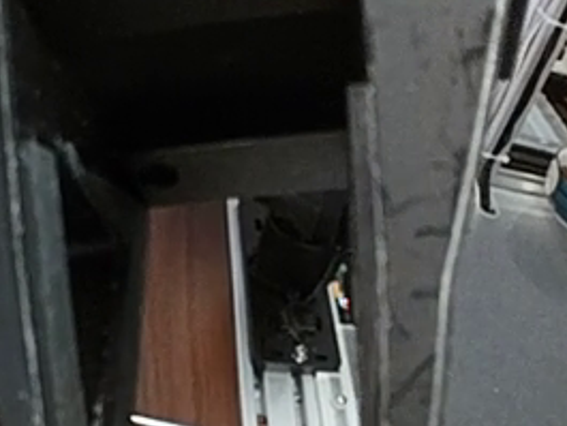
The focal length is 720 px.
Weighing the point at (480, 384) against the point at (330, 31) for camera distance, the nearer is the point at (330, 31).
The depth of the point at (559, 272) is 28.6 inches.
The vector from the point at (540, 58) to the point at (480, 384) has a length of 13.8 inches.
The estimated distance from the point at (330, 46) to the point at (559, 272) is 26.7 inches.
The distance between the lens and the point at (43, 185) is 3.5 inches.
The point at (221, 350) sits 20.9 inches from the camera.
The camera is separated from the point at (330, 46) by 4.6 inches.
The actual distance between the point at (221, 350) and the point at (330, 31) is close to 17.5 inches.
